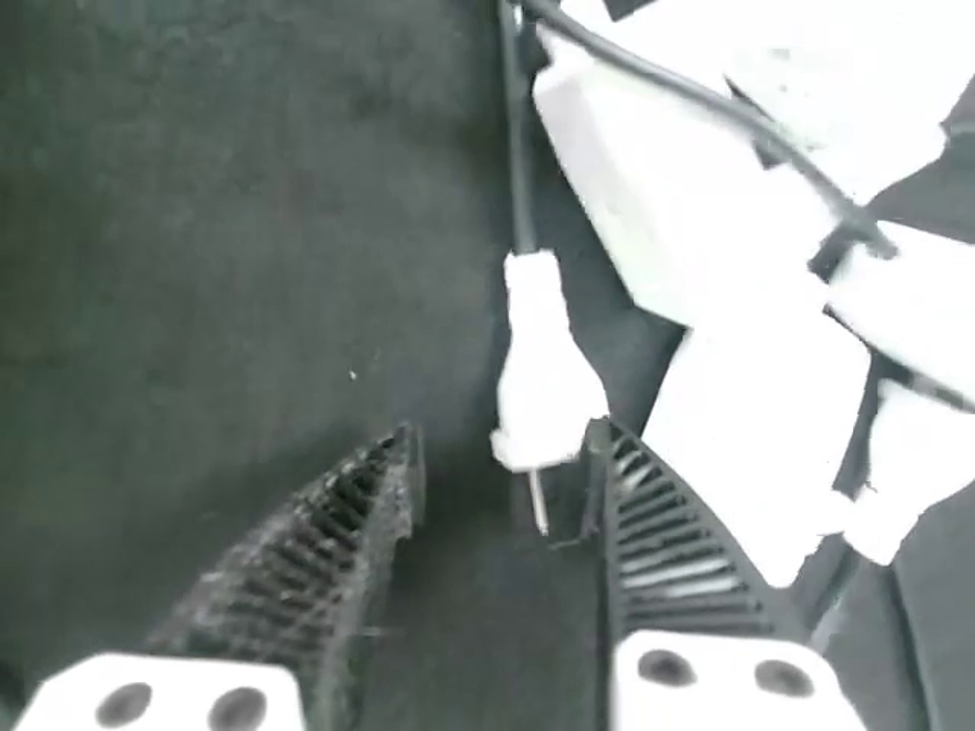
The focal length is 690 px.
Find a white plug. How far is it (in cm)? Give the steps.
Position in the image: (550, 389)
Edge pixels: (545, 466), (560, 282)
Span in the image = √((560 - 545)² + (466 - 282)²) = 185 px
Real span ≈ 3.6 cm
Depth = focal length × real span / span in the image = 690 × 3.6 / 185 = 13.4 cm
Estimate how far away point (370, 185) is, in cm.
12.3
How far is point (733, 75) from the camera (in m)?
0.126
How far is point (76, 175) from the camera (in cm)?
11.1
